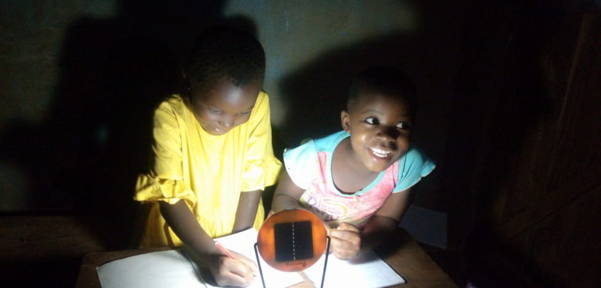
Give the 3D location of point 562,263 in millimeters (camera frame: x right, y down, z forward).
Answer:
(925, 421, 1456)

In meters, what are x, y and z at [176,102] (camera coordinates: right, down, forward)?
(-0.31, -0.11, 1.04)

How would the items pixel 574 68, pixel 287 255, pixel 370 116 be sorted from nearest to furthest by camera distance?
pixel 287 255 → pixel 370 116 → pixel 574 68

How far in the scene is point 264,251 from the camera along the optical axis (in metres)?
0.82

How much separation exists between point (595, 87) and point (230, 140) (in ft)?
3.66

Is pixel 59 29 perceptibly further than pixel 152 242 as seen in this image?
Yes

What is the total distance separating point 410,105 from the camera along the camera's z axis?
0.99 metres

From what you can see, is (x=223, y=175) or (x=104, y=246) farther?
(x=104, y=246)

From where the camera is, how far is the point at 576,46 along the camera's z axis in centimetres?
129

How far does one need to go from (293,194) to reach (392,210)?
28 cm

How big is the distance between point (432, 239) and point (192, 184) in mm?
825

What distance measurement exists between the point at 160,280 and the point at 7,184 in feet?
3.64

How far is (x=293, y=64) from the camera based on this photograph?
1.49 m

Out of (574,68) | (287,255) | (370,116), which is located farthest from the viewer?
(574,68)

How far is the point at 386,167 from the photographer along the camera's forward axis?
3.47 feet

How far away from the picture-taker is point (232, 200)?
46.4 inches

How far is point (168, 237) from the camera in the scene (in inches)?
44.5

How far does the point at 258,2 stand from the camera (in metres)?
1.40

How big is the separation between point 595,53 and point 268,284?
1.17 metres

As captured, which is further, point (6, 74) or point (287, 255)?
point (6, 74)

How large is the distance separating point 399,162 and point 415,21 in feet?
1.97

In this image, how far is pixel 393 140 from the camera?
3.27 ft

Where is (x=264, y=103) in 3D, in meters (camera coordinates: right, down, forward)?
(-0.10, -0.11, 1.16)
